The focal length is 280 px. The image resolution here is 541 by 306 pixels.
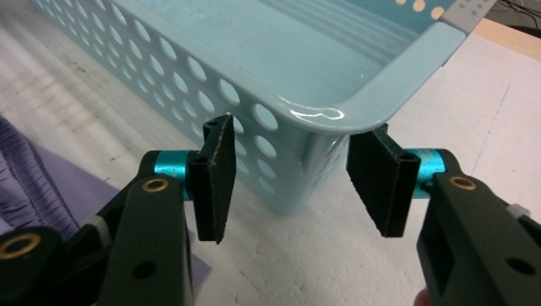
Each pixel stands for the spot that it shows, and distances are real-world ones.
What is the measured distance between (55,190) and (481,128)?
0.247 m

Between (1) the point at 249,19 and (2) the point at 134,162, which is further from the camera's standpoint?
(1) the point at 249,19

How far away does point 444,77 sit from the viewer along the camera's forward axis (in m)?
0.202

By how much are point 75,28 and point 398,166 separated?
215 mm

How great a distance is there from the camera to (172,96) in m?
0.133

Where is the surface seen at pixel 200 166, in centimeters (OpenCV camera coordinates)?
(-1.8, 0.4, 7.1)

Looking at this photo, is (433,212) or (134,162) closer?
(433,212)

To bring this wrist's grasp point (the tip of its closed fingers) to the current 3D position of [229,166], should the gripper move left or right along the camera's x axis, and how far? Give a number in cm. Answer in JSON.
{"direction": "left", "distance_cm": 2.2}

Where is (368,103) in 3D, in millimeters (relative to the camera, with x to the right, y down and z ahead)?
(28, -14, 80)

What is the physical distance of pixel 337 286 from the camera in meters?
0.120

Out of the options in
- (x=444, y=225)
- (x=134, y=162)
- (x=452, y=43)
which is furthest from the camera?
(x=134, y=162)

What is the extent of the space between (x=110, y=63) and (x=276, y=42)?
0.118 meters

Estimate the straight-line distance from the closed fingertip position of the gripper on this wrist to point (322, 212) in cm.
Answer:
3.9

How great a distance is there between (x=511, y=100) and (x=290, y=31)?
16.7cm

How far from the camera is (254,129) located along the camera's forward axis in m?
0.095

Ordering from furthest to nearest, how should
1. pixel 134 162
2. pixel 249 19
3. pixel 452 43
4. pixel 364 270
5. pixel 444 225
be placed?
pixel 249 19
pixel 134 162
pixel 364 270
pixel 452 43
pixel 444 225

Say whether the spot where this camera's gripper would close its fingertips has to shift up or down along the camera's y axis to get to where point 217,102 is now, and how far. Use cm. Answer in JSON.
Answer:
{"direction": "up", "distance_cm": 2.5}

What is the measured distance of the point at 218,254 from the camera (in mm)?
125

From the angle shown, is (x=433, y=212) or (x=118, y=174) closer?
(x=433, y=212)

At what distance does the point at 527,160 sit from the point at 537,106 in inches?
2.14

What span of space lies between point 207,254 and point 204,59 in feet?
0.274

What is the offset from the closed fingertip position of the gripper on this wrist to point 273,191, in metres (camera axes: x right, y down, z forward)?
(-0.007, 0.010, 0.008)

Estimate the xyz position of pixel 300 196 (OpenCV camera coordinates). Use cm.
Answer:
(1.2, 1.8, 11.3)

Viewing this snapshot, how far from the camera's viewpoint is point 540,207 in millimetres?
147

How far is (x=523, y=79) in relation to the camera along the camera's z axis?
0.205 meters

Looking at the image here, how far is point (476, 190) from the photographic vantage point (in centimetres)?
6.7

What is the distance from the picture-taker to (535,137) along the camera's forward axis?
17.4cm
